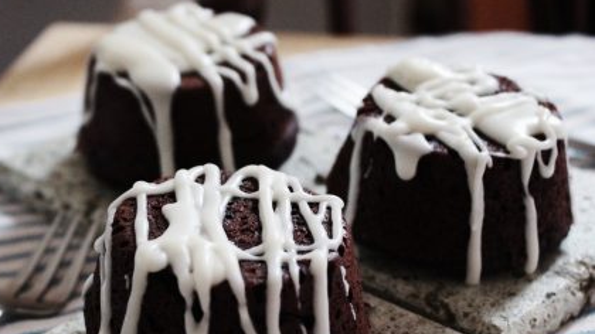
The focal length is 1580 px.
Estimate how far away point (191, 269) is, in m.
0.46
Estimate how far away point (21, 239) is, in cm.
60.6
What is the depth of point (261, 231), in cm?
48.1
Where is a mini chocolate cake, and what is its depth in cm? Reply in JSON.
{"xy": [225, 297], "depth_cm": 46.0}
